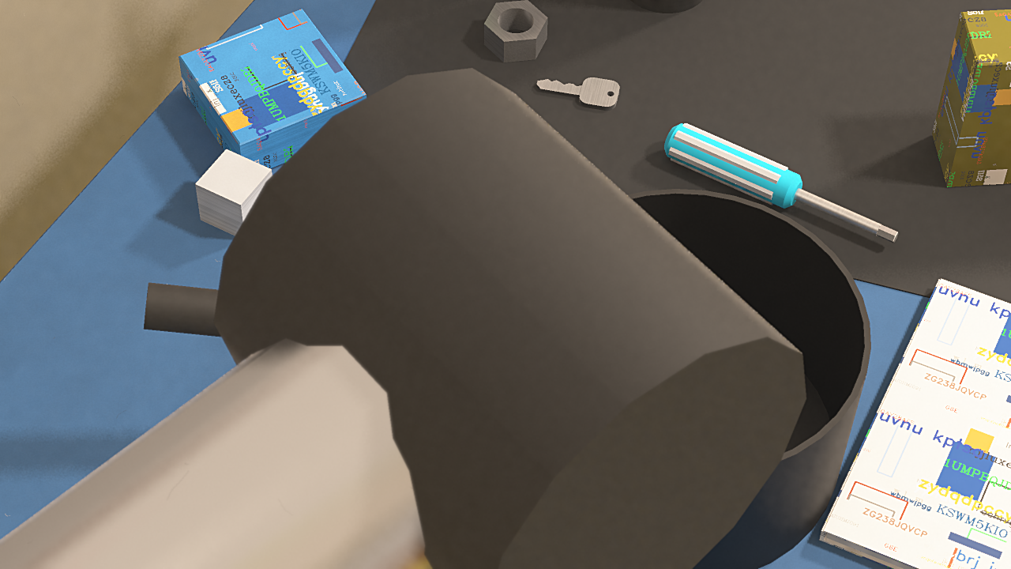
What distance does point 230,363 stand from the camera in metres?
1.13

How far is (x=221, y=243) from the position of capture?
1.18 m

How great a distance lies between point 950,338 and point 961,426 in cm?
5.5

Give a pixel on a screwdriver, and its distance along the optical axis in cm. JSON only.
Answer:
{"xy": [754, 175], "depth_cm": 119.0}

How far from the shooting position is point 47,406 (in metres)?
1.11

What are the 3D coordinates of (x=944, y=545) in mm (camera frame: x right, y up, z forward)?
(210, -125, 1054)

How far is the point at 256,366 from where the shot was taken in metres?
0.57

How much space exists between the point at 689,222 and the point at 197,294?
252 mm

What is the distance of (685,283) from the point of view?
0.56m

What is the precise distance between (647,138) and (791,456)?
0.980 feet

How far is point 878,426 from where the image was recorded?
109.7 centimetres

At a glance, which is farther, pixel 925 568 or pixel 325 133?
pixel 925 568

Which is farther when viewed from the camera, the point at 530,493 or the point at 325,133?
the point at 325,133

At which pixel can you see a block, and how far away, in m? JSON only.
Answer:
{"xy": [230, 190], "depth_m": 1.166}

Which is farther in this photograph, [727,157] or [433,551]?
[727,157]

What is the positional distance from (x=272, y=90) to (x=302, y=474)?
68.6 cm

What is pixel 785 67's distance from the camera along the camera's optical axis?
1268mm

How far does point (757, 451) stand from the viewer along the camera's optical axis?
592 mm

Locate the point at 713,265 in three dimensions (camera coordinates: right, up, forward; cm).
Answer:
(10.5, 1.0, 111.6)
